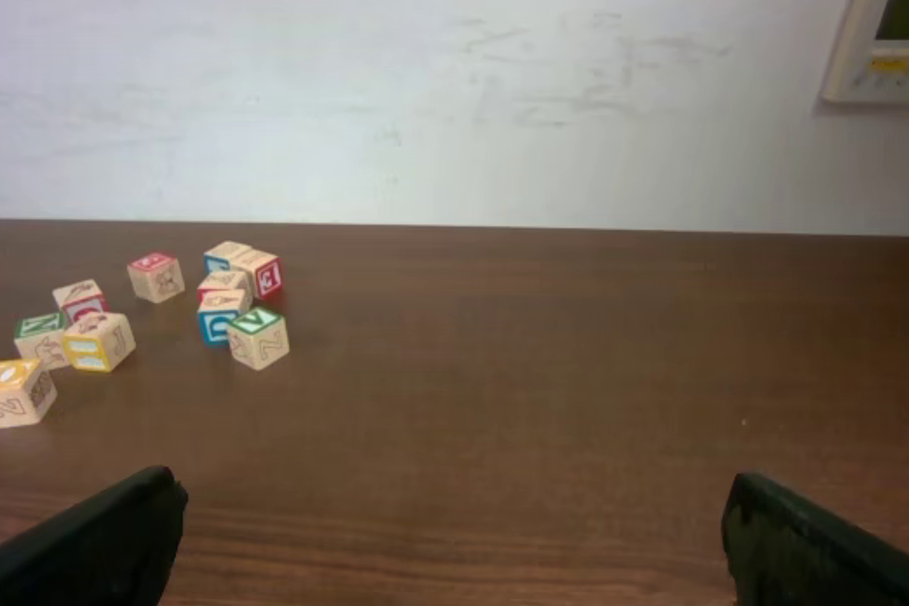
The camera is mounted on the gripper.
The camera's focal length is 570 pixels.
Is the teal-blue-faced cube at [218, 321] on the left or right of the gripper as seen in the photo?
left
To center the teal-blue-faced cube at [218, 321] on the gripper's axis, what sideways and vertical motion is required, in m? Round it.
0.17 to the left, then 0.12 down
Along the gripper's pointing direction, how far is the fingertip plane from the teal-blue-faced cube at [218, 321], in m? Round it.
0.30
